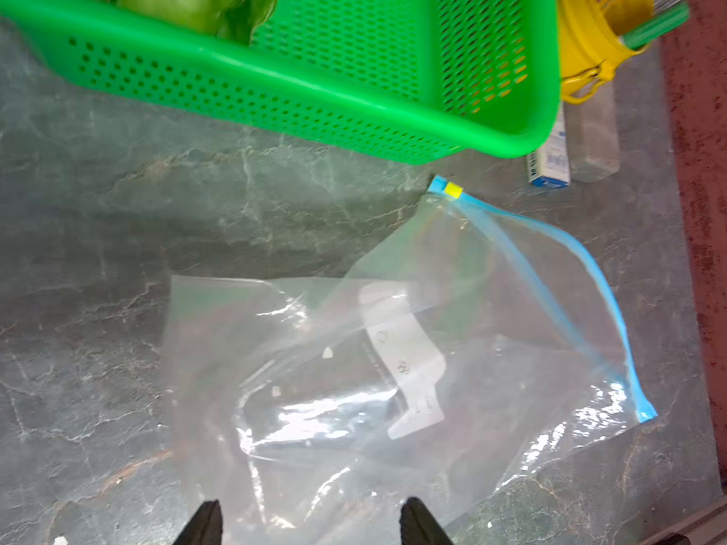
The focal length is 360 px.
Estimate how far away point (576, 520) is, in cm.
37.0
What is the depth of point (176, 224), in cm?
23.8
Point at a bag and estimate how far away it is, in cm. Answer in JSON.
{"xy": [418, 376], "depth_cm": 30.6}
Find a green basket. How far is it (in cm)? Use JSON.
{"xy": [401, 80], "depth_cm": 32.2}
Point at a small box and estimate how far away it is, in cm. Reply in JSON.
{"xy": [546, 162], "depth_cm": 37.9}
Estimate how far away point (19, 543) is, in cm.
19.0
